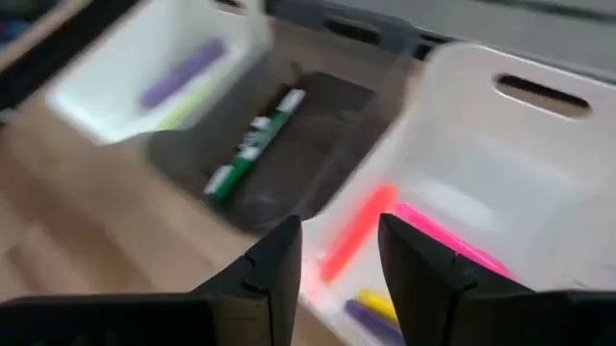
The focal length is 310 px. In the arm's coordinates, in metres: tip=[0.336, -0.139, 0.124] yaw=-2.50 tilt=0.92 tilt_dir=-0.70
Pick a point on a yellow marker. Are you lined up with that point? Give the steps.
Yellow marker: pixel (379, 304)
Spot straight below the gripper: (382, 289)
Gap right in the image ≈ -0.003 m
Gap up in the image ≈ -0.009 m
Image right, in the arm's axes = (cos(yaw), sin(yaw)) = (cos(-2.50), sin(-2.50)) = (-0.801, -0.598)
Image up, in the arm's axes = (-sin(yaw), cos(yaw)) = (0.598, -0.801)
Move = gap right · image right + gap up · image up = -0.003 · (-0.801, -0.598) + (-0.009) · (0.598, -0.801) = (-0.003, 0.009) m
Target = tip + move = (0.336, -0.139) + (-0.003, 0.009) = (0.333, -0.130) m
Length of the move = √((-0.003)² + 0.009²) = 0.009 m
Lined up (within 0.02 m)? 0.009 < 0.02, so yes
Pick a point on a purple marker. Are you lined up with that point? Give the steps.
Purple marker: pixel (169, 85)
Spot straight below the gripper: (382, 289)
Gap right in the image ≈ -0.227 m
Gap up in the image ≈ 0.243 m
Image right, in the arm's axes = (cos(yaw), sin(yaw)) = (cos(-2.50), sin(-2.50)) = (-0.801, -0.598)
Image up, in the arm's axes = (-sin(yaw), cos(yaw)) = (0.598, -0.801)
Move = gap right · image right + gap up · image up = -0.227 · (-0.801, -0.598) + 0.243 · (0.598, -0.801) = (0.327, -0.059) m
Target = tip + move = (0.336, -0.139) + (0.327, -0.059) = (0.663, -0.198) m
Length of the move = √(0.327² + (-0.059)²) = 0.332 m
Lined up (within 0.02 m)? 0.332 ≥ 0.02, so no
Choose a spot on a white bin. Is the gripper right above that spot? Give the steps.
White bin: pixel (155, 38)
Spot straight below the gripper: (382, 289)
Gap right in the image ≈ -0.223 m
Gap up in the image ≈ 0.274 m
Image right, in the arm's axes = (cos(yaw), sin(yaw)) = (cos(-2.50), sin(-2.50)) = (-0.801, -0.598)
Image up, in the arm's axes = (-sin(yaw), cos(yaw)) = (0.598, -0.801)
Move = gap right · image right + gap up · image up = -0.223 · (-0.801, -0.598) + 0.274 · (0.598, -0.801) = (0.342, -0.086) m
Target = tip + move = (0.336, -0.139) + (0.342, -0.086) = (0.678, -0.225) m
Length of the move = √(0.342² + (-0.086)²) = 0.353 m
Lined up (within 0.02 m)? 0.353 ≥ 0.02, so no
